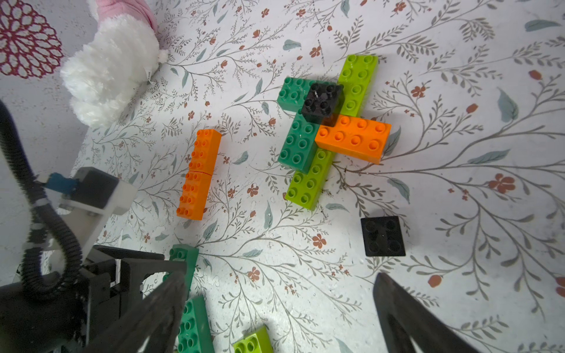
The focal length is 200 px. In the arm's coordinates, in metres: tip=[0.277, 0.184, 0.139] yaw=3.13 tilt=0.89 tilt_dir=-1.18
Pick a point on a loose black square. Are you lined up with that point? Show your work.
Loose black square: pixel (383, 235)
Going straight down, the gripper lands at: (334, 264)
Gap right in the image ≈ 0.050 m
Gap up in the image ≈ 0.026 m
Image right, in the arm's axes = (cos(yaw), sin(yaw)) = (cos(3.13), sin(3.13)) = (-1.000, 0.012)
Image up, in the arm's axes = (-sin(yaw), cos(yaw)) = (-0.012, -1.000)
Move = gap right × image right + gap up × image up = 0.050 × (-1.000, 0.012) + 0.026 × (-0.012, -1.000) = (-0.050, -0.025) m
Goal = tip + move = (0.277, 0.184) + (-0.050, -0.025) = (0.227, 0.159) m
Length of the move = √((-0.050)² + (-0.025)²) = 0.056 m
Lined up (within 0.02 m)? 0.056 ≥ 0.02, so no
